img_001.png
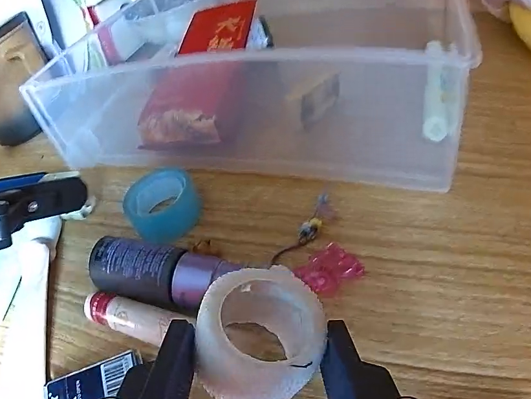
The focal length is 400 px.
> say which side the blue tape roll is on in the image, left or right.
left
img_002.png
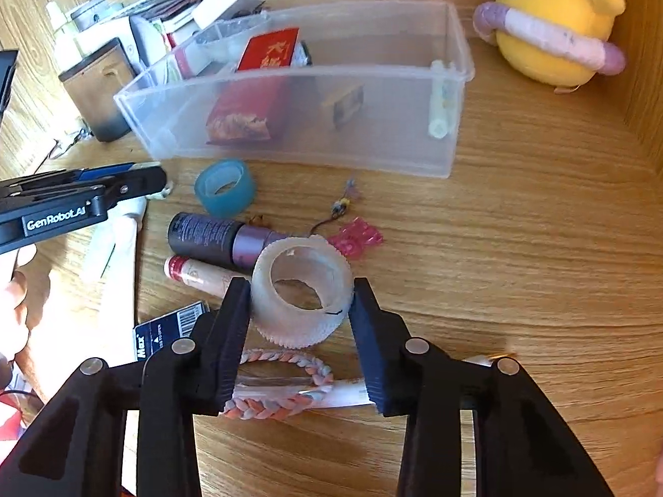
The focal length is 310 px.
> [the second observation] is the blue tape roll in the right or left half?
left
